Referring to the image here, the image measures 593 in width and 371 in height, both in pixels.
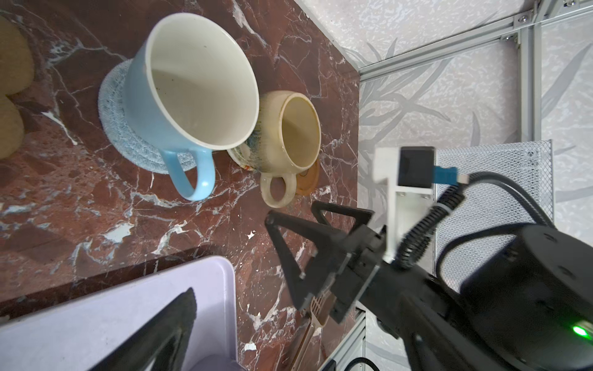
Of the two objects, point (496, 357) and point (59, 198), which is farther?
point (59, 198)

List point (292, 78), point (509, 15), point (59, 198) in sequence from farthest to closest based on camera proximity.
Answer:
point (509, 15) → point (292, 78) → point (59, 198)

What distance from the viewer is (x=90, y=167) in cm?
17.8

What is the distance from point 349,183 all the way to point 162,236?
1.542 ft

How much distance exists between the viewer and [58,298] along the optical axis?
16.5 centimetres

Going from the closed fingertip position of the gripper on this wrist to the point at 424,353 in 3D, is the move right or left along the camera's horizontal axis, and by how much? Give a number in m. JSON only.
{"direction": "right", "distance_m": 0.050}

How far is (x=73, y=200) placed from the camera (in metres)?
0.17

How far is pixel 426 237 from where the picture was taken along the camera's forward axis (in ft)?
0.54

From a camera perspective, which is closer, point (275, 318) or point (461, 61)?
point (275, 318)

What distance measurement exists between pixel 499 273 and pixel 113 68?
12.74 inches

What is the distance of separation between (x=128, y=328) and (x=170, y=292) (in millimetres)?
40

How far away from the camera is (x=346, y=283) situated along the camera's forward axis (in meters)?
0.16

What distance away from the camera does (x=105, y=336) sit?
0.18 metres

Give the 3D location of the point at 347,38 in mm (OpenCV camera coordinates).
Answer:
(137, -362, 551)

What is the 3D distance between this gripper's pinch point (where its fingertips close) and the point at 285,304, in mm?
322

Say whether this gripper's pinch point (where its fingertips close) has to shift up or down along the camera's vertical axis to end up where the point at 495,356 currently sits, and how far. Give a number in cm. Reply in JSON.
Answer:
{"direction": "down", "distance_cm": 4.6}

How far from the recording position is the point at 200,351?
0.826 feet

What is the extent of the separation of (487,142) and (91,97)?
0.73m

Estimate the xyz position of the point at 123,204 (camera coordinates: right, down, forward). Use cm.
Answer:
(-16.2, 1.8, 19.6)

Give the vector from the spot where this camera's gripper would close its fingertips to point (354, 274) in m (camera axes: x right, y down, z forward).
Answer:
(0.045, 0.013, 0.065)

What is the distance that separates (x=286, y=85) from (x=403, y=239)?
31.0cm

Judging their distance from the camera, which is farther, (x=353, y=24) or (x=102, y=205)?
(x=353, y=24)

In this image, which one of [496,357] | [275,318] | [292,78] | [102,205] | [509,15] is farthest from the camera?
[509,15]

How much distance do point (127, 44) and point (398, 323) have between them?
0.29m

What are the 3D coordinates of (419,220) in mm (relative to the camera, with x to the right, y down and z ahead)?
(98, 26, 165)

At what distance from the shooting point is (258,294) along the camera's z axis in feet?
1.08

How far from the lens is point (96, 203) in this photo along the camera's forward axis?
7.15 inches
